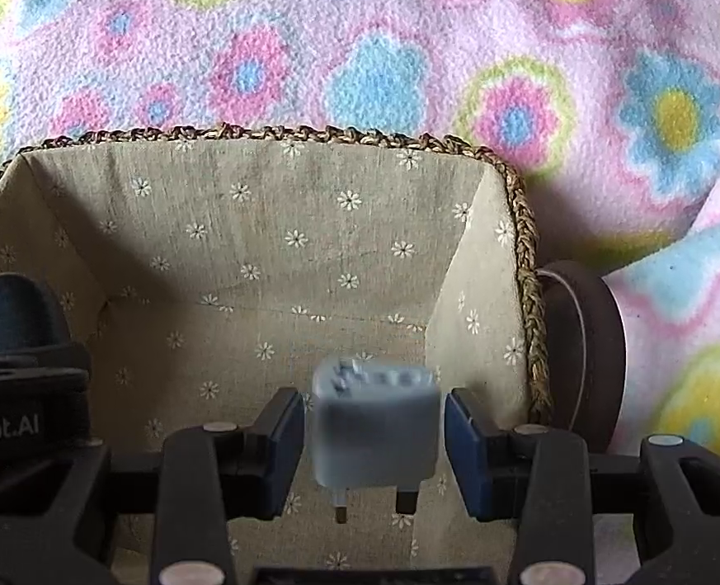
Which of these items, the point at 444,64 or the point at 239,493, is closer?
the point at 239,493

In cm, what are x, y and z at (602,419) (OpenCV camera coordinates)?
(6.3, 3.4, 15.1)

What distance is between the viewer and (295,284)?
0.287 metres

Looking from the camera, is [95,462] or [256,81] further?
[256,81]

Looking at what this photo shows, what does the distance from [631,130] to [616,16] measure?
0.206 feet

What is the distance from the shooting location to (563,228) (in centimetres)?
23.9

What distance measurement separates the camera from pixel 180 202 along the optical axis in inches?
10.24

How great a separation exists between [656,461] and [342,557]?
0.625 ft

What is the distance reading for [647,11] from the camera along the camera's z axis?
24.7cm

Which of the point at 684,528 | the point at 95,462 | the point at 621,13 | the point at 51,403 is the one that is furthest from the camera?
the point at 621,13

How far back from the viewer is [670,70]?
236 millimetres

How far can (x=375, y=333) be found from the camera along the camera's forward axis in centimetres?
29.0

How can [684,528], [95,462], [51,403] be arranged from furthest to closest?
[51,403], [95,462], [684,528]

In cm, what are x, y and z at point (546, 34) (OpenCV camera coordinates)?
(8.1, -11.2, 24.2)

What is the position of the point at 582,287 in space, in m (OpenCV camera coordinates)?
(0.065, -0.001, 0.172)

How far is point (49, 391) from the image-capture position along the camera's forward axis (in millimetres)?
109

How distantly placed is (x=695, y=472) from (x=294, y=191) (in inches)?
7.76

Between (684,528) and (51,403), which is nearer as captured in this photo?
(684,528)

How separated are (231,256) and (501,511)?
0.678ft

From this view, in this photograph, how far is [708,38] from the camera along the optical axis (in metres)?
0.247

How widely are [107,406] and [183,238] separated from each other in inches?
3.58

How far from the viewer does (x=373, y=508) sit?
252mm

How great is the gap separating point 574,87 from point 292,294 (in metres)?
0.159
